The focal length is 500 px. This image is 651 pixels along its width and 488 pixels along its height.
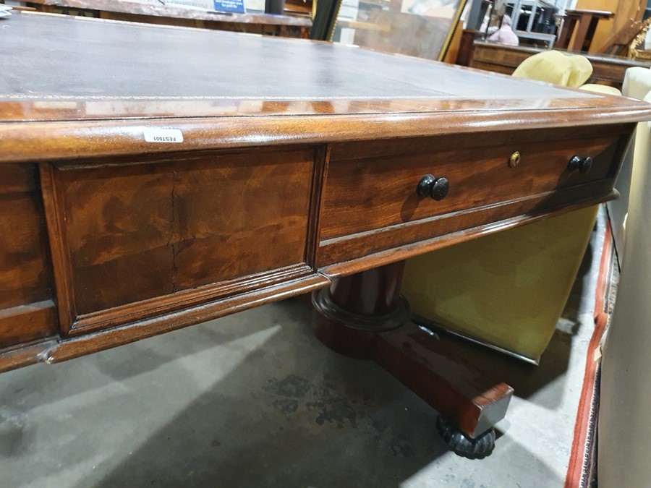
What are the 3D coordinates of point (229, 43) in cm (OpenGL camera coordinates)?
(-20, 42, -103)

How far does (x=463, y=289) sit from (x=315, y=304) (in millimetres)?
381

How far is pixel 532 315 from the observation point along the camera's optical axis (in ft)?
4.04

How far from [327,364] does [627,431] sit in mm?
640

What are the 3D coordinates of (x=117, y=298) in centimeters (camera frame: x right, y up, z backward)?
(-18, -5, -42)

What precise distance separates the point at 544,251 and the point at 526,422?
0.39 metres

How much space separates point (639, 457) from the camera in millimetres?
753

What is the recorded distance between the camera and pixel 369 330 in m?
1.19

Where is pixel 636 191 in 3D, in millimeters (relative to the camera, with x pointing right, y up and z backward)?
(774, 131, -1241)

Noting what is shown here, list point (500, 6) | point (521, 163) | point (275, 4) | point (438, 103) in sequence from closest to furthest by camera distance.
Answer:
point (438, 103)
point (521, 163)
point (275, 4)
point (500, 6)

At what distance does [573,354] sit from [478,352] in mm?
276

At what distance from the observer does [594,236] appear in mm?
2029

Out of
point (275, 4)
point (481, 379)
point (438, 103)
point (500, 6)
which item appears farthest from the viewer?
point (500, 6)

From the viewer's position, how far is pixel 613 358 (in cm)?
109

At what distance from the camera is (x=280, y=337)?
1.32 metres

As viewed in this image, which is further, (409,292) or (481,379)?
(409,292)

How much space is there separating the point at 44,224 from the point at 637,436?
2.88 feet

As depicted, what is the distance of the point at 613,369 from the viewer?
1.06 metres

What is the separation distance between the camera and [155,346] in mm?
1239

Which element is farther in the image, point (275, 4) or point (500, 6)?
point (500, 6)

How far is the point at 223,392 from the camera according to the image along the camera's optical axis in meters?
1.11

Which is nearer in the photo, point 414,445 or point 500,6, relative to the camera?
point 414,445

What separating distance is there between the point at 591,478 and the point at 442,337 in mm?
481
